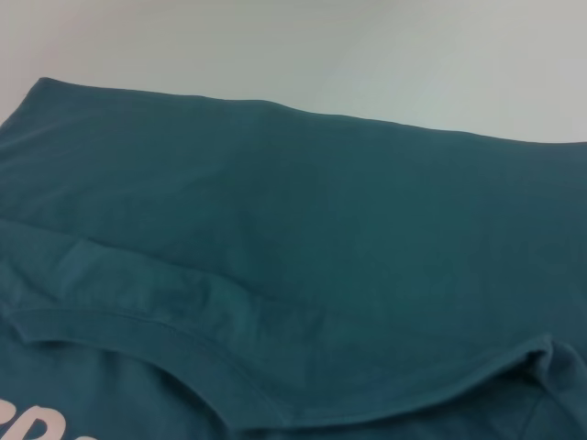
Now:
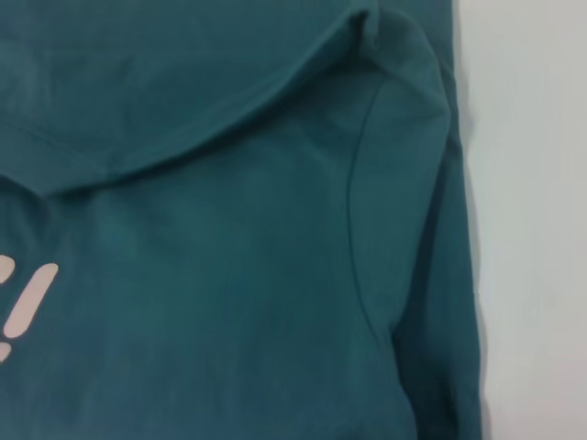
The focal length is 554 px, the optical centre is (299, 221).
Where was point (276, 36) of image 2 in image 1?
[450, 322]
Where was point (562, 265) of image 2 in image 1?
out of view
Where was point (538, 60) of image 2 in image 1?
out of view
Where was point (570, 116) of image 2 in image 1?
out of view
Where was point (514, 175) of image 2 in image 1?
out of view
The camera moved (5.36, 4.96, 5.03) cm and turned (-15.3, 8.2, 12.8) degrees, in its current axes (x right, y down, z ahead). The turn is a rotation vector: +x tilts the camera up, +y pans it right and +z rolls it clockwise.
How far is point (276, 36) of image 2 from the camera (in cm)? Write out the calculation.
In image 1: (450, 322)
Lens distortion: small
With the camera's turn undone = (450, 322) rotated by (15.3, -8.2, -12.8) degrees = (369, 147)
Shift in y = 147 − 36 = 111 px
Pixels from centre = 147 − 221 = -74 px
Depth = (focal length × move down − pixels from centre × move ahead) / shift = (554 × 4.96 − (-74) × 5.03) / 111 = (2747.84 − (-372.22)) / 111 = 3120.06 / 111 = 28.1 cm
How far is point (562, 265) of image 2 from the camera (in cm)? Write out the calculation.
In image 1: out of view, so can't triangulate
Depth by eye ≈ 21.4 cm
